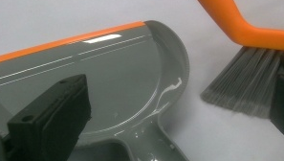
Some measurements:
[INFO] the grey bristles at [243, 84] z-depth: 18.5 cm
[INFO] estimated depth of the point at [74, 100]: 8.0 cm
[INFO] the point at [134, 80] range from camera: 20.2 cm
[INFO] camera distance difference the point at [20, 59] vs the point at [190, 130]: 3.8 cm
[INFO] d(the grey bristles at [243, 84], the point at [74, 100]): 15.9 cm
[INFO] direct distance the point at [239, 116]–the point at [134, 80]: 10.2 cm
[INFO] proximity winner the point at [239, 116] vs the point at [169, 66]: the point at [239, 116]
